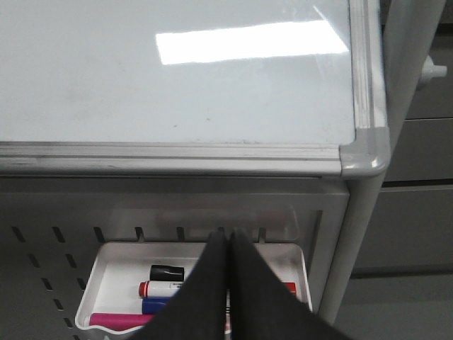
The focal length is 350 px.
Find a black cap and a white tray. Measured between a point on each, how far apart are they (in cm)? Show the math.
Black cap: at (166, 272), depth ≈ 33.9 cm
White tray: at (112, 258), depth ≈ 34.6 cm
Gap across the image ≈ 5.6 cm
Depth gap = 34.6 − 33.9 = 0.7 cm
Total distance = √(gap across the image² + depth gap²) = √(5.6² + 0.7²) = 5.6 cm
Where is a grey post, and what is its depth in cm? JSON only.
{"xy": [368, 212], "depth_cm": 29.5}
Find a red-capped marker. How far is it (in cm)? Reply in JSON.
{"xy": [161, 287], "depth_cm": 32.5}
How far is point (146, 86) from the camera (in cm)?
23.7
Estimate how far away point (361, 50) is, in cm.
23.3
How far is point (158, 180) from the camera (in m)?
0.276
